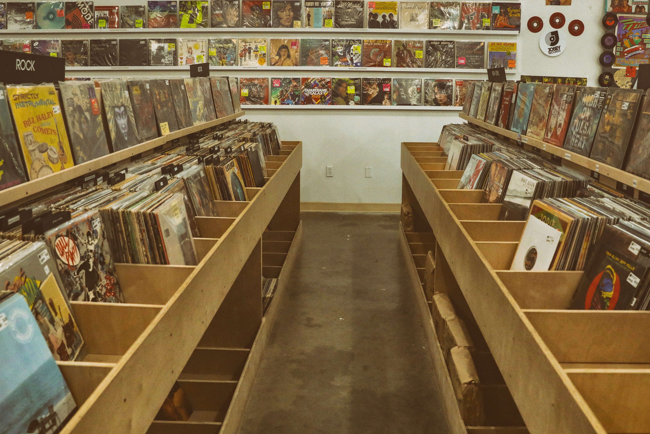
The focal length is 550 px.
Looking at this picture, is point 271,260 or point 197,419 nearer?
point 197,419

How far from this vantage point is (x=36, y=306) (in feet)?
4.57

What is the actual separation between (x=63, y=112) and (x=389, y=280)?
2663 millimetres

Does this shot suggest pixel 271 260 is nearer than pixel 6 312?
No

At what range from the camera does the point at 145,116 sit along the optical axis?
112 inches

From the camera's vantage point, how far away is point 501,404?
225cm

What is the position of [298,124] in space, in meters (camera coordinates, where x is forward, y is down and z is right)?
(6.14, -1.04, -0.30)

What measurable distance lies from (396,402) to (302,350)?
68cm

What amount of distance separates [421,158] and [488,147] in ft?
2.93

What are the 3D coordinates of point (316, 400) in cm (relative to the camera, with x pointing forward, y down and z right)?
(260, 85, -4)

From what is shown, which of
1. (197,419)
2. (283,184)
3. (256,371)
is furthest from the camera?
(283,184)

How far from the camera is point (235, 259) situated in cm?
231

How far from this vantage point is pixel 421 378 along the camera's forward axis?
9.15 feet

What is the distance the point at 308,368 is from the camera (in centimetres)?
288

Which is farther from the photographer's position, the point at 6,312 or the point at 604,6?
the point at 604,6

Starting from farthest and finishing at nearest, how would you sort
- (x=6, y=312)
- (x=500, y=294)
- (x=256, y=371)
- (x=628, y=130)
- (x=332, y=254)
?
(x=332, y=254) > (x=256, y=371) > (x=628, y=130) > (x=500, y=294) > (x=6, y=312)

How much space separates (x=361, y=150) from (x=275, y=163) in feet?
7.37

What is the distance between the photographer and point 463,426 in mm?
2065

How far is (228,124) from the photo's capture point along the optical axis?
16.1ft

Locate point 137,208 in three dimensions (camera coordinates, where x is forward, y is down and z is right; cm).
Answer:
(190, -3, -64)

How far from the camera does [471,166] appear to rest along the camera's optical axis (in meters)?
3.15

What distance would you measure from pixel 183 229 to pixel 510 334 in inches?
46.7

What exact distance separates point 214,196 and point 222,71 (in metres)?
3.71
